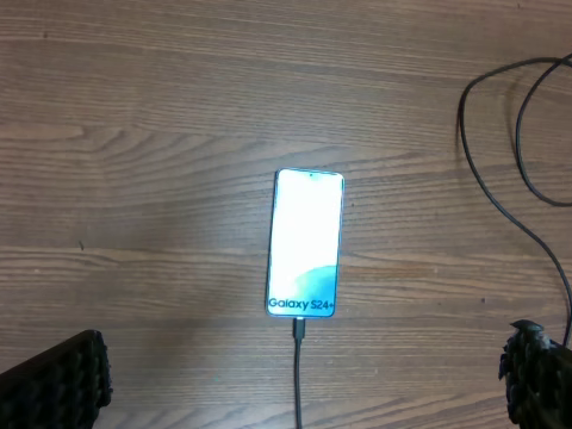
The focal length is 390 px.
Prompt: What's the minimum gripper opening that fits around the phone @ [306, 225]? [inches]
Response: 2.9

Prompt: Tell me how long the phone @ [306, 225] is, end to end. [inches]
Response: 6.1

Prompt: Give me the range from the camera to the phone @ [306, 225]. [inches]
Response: 16.5

